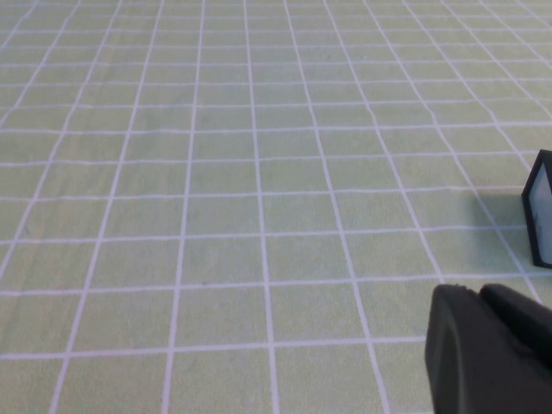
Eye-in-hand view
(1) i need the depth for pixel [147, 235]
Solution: 0.320 m.
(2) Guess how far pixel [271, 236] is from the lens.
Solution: 0.320 m.
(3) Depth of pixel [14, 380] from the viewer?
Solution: 0.242 m.
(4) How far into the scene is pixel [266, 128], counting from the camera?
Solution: 0.419 m.
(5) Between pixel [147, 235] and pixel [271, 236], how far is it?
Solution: 0.076 m.
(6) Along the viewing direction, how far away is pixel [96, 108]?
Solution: 0.435 m.
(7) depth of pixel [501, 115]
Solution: 0.441 m.
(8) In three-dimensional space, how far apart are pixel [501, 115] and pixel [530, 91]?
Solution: 0.059 m.
